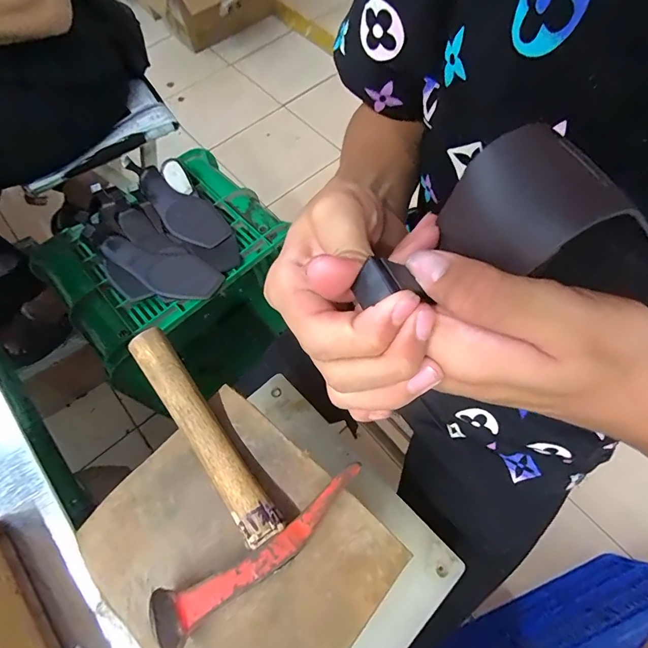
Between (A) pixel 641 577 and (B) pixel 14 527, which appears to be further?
(A) pixel 641 577

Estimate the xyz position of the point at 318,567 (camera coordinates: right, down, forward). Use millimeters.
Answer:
(-4, 159, 254)

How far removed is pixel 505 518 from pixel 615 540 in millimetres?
921

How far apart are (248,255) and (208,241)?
7.4cm

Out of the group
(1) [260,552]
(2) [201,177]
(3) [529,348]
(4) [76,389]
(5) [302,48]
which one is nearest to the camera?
(3) [529,348]

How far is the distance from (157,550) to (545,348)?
0.270 meters

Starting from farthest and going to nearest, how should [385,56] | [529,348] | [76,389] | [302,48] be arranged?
[302,48]
[76,389]
[385,56]
[529,348]

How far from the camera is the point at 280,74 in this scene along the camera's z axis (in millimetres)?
1712

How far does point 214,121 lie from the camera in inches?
69.83

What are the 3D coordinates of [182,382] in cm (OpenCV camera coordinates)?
(-11.1, 4.6, 30.3)

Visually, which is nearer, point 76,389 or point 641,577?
point 641,577

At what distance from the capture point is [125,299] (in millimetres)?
640

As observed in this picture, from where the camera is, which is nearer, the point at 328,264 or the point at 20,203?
the point at 328,264

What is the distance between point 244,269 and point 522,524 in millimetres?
519

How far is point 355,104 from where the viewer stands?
1653 millimetres

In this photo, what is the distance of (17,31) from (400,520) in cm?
76.3

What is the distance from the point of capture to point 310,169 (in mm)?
1530

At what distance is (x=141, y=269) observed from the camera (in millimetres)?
641

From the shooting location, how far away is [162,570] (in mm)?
257

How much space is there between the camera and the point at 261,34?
184.8cm

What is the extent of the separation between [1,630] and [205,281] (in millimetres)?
462

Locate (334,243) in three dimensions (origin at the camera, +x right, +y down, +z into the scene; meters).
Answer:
(0.005, -0.035, 0.169)

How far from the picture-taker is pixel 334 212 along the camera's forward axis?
0.168 meters
